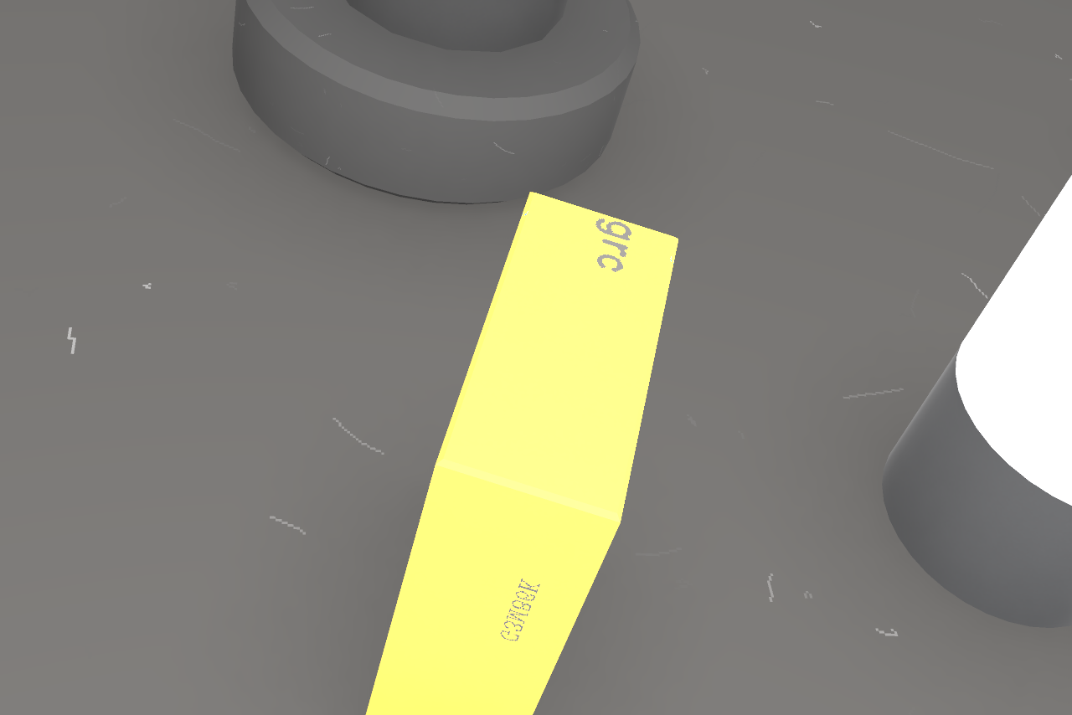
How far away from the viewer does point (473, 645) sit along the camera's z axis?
21.8 cm

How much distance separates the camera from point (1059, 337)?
262 mm

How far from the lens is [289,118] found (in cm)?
34.9

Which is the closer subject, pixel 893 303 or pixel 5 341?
pixel 5 341

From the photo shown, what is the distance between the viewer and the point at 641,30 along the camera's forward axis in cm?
44.0

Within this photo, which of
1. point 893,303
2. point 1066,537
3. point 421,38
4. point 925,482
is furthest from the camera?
point 893,303

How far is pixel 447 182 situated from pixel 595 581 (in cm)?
11.7

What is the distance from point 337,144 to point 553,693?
0.154 m

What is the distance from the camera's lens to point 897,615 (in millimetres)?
298

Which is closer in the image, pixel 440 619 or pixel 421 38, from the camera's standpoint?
pixel 440 619

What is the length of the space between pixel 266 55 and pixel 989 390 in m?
0.194

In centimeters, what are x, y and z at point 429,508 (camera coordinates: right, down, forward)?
(-1.5, 2.2, 19.6)

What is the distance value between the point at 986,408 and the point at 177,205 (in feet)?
0.643

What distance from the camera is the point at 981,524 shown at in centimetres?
29.2

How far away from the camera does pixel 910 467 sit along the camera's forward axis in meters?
0.310

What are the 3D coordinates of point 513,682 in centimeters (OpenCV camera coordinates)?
(-0.4, 5.4, 22.3)

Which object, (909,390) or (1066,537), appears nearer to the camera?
(1066,537)

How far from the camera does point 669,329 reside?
0.345 meters

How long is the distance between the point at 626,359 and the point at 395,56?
156 mm

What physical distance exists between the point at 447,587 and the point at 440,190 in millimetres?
162

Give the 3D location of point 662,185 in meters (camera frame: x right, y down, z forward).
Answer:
(0.036, -0.049, 0.385)

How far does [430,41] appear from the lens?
1.130ft

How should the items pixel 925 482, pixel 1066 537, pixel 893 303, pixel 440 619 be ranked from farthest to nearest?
pixel 893 303 > pixel 925 482 > pixel 1066 537 > pixel 440 619
